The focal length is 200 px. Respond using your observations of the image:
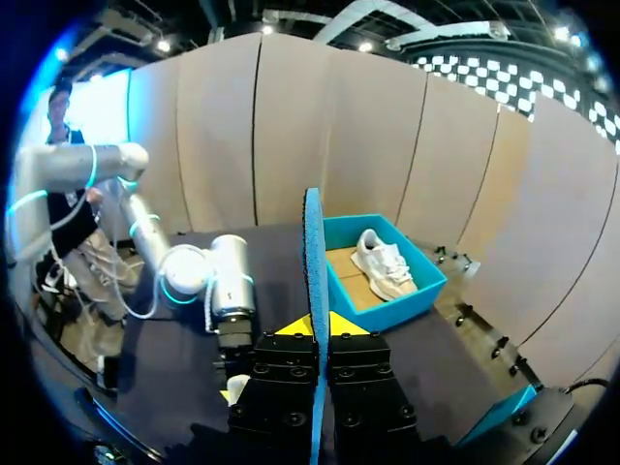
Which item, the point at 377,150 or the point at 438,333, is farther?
the point at 377,150

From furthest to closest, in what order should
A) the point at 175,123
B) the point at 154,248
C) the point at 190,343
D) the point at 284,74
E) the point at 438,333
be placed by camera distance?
the point at 175,123
the point at 284,74
the point at 438,333
the point at 190,343
the point at 154,248

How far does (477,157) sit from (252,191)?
2144 mm

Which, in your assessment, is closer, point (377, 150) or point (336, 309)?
point (336, 309)

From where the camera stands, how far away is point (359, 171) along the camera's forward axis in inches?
70.25

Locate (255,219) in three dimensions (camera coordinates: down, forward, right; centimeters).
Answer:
(-16.2, 167.6, -58.7)

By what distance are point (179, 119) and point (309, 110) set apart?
44.34 inches

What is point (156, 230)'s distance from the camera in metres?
0.39

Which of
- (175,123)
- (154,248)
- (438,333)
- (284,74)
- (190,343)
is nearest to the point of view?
(154,248)

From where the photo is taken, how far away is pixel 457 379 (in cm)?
35.5

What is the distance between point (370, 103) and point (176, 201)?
78.72 inches

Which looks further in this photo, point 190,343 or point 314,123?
point 314,123

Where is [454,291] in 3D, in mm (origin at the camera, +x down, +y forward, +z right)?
(522, 1673, 1294)

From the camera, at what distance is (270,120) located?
128.5 cm

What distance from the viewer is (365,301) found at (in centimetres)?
57.5

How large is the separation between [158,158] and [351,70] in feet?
6.03

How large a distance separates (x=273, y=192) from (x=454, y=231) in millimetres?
1974

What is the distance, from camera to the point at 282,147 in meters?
1.46

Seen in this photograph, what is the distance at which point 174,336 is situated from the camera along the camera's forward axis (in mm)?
389

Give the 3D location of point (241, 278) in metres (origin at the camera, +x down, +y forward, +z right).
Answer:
(0.087, 0.413, -0.178)

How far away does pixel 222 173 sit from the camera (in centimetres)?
145.8

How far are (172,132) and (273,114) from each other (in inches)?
37.43

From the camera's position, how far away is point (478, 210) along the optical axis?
173.8cm
